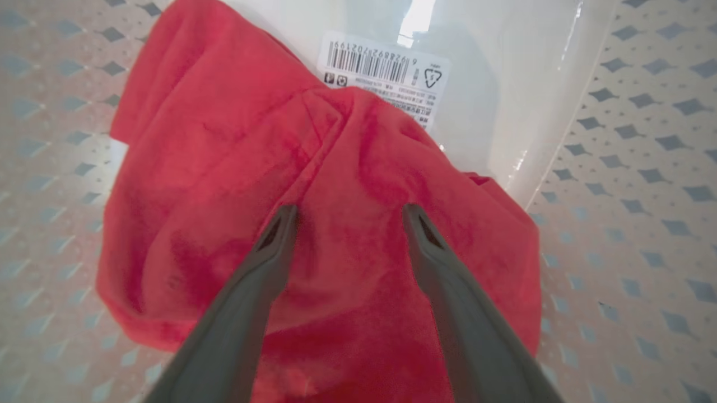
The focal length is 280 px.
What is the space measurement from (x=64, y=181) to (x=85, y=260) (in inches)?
1.39

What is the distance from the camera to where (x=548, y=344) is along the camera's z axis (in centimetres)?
11.4

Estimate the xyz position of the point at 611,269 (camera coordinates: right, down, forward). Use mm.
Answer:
(92, 28, 97)

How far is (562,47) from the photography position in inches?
4.61

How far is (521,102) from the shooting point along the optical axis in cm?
12.8

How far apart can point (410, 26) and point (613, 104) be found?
0.288ft

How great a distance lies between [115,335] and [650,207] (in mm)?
216

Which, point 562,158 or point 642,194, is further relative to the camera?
point 562,158

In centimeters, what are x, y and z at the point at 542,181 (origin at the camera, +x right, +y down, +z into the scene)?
(9.0, -0.6, 13.3)

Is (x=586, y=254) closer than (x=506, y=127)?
Yes

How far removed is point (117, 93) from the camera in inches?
4.31

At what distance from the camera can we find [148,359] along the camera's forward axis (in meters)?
0.120

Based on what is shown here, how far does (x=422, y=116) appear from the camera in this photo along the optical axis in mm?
133

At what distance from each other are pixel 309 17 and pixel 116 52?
0.262 feet

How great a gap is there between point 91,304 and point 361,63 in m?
0.159

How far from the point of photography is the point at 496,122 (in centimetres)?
13.3

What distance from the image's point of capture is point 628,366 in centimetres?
8.4

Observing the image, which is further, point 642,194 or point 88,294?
point 88,294

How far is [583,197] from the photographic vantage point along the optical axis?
112mm

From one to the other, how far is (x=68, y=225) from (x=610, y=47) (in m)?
0.228

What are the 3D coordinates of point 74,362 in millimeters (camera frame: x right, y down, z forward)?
(-112, 67, 100)
